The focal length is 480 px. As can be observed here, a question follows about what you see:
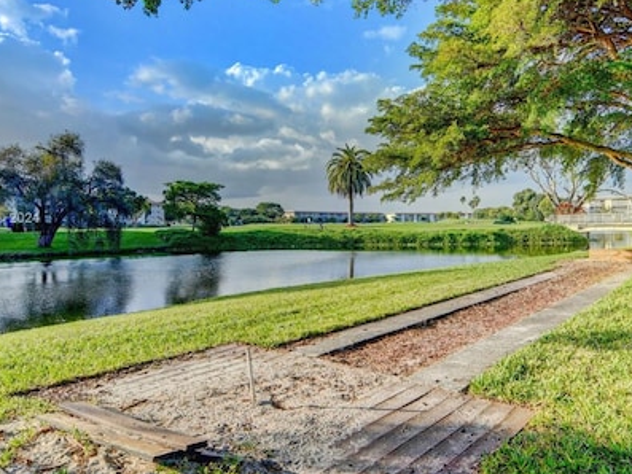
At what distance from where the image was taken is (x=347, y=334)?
223 inches

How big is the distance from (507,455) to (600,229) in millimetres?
35558

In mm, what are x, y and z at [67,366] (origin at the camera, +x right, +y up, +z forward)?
(-2276, -1191, 4644)

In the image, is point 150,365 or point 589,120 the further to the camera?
point 589,120

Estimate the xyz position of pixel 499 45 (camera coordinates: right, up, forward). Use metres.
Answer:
(3.85, 4.02, 9.70)

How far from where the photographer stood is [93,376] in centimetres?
433

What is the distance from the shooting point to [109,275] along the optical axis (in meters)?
19.2

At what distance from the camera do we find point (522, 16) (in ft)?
29.9

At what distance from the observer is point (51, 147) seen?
30.8 metres

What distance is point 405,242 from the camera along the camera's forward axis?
118 ft

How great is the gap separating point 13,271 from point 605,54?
22.7m

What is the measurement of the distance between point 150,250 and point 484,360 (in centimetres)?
3012

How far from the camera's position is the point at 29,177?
97.3 feet

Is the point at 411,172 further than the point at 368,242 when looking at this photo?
No

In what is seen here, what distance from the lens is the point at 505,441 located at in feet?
9.22

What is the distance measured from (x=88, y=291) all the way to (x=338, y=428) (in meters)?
13.9

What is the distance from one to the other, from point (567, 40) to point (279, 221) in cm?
5655

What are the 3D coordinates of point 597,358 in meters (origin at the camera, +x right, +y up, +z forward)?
(2.61, -1.12, 4.33)

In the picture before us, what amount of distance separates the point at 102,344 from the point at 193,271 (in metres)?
15.5

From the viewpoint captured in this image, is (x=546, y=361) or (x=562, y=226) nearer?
(x=546, y=361)

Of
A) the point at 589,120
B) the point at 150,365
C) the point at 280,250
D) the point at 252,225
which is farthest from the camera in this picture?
the point at 252,225

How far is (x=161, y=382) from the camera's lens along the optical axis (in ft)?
13.4

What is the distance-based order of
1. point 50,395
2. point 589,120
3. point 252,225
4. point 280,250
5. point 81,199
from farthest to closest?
1. point 252,225
2. point 280,250
3. point 81,199
4. point 589,120
5. point 50,395
